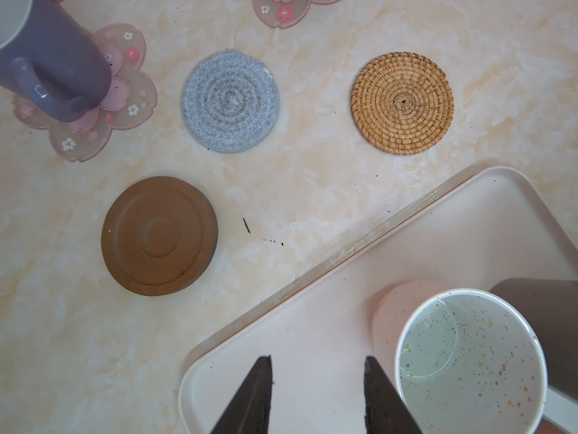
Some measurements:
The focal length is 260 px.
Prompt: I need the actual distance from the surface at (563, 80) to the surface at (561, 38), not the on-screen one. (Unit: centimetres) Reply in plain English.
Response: The Euclidean distance from the surface at (563, 80) to the surface at (561, 38) measures 4.7 centimetres.

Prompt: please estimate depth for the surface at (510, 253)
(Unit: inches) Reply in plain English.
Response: In this image, the depth of the surface at (510, 253) is roughly 9.1 inches.

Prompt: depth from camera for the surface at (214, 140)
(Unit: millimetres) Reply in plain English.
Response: The estimated depth of the surface at (214, 140) from the camera is 282 millimetres.

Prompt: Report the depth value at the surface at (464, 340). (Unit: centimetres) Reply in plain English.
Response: The distance from the camera to the surface at (464, 340) is 21.1 centimetres.

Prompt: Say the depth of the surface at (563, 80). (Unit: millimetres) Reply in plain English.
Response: The distance between the lens and the surface at (563, 80) is 252 millimetres.

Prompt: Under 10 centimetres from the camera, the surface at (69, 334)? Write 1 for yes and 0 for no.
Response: 0

